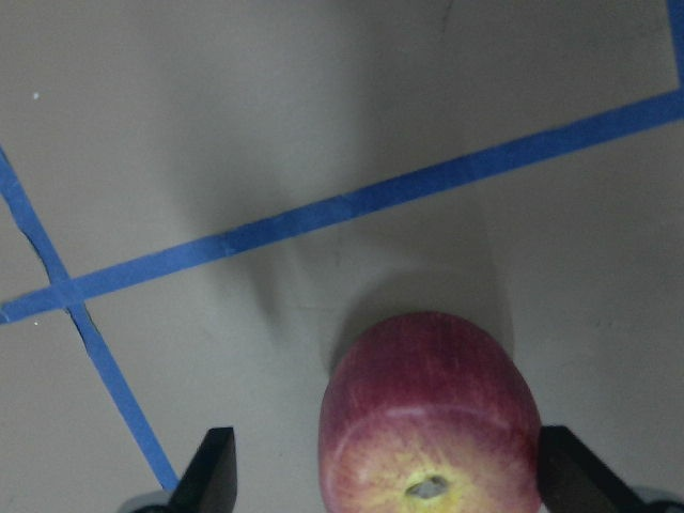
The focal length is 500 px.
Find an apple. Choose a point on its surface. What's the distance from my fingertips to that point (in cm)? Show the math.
Where the fingertips would meet: pixel (383, 436), depth: about 16.0 cm
Apple: pixel (431, 424), depth: about 14.2 cm
Forward = object depth - fingertip depth = 14.2 - 16.0 = -1.8 cm
Right of the fingertips: about 1.2 cm
Down from the fingertips: about -1.0 cm
Straight-line distance = sqrt(forward^2 + right^2 + down^2) = sqrt((-1.8)^2 + 1.2^2 + (-1.0)^2) = 2.4 cm
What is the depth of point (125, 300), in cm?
19.4
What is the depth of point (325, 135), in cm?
16.9
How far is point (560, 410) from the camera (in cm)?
19.8
